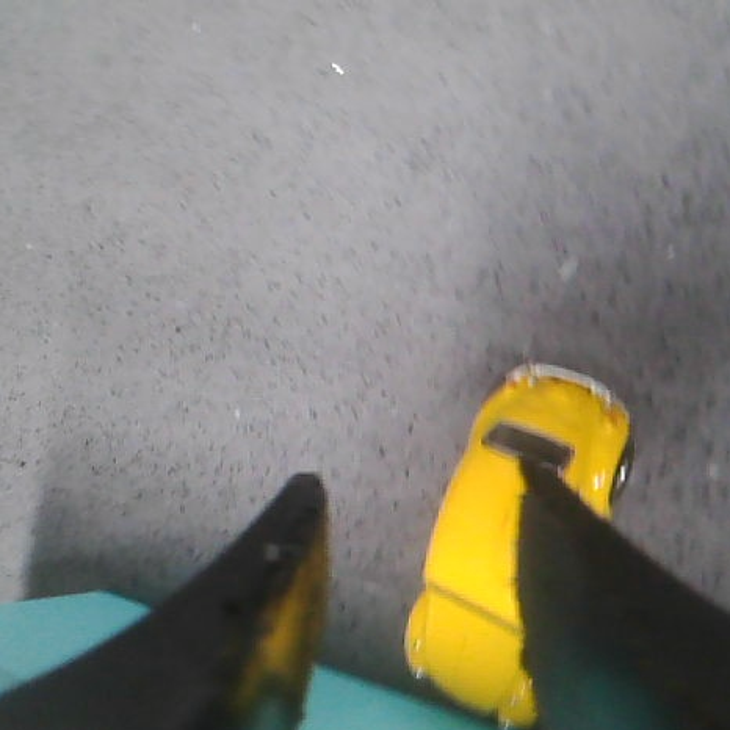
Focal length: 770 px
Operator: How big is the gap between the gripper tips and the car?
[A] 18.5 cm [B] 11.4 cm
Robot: [B] 11.4 cm
